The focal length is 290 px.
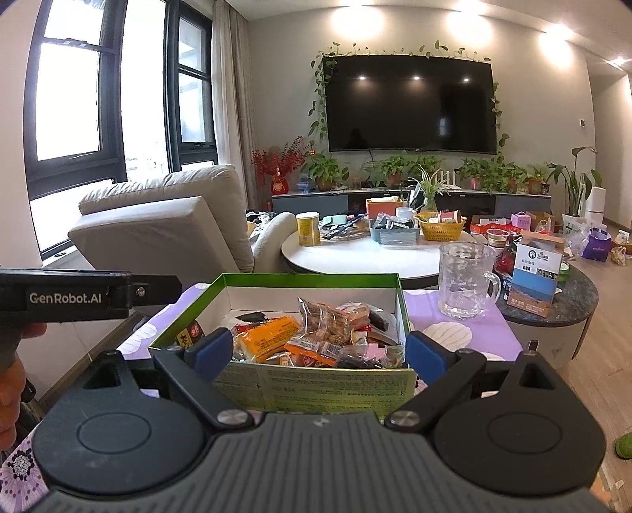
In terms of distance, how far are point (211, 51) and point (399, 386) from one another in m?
2.852

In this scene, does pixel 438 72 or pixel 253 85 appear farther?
pixel 253 85

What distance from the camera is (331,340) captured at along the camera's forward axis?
310mm

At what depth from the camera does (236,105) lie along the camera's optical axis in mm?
2240

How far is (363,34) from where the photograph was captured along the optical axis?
6.781 feet

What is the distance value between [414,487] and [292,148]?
2.733m

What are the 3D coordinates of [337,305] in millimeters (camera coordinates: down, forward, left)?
(65, 437, -28)

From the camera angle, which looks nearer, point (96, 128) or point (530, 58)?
point (96, 128)

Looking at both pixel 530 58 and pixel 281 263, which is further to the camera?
pixel 530 58

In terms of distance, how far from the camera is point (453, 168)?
241.2 cm

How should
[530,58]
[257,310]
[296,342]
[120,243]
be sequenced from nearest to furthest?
[296,342] → [257,310] → [120,243] → [530,58]

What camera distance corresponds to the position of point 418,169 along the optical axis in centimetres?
237.2

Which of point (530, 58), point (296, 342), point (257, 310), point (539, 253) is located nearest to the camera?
point (296, 342)

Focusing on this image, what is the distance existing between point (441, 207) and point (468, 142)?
2.250 ft

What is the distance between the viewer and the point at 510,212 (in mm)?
2279

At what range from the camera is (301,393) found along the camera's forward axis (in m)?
0.251

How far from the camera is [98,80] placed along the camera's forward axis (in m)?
1.010

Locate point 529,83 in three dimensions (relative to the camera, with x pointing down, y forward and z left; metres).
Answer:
(-1.781, 1.934, -2.088)

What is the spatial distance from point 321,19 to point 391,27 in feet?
2.153

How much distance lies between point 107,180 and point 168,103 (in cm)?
82.1

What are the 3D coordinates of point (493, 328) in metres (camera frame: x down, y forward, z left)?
(0.096, 0.363, -0.252)

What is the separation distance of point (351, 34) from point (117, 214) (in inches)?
100.43

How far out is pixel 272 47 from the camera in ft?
7.277
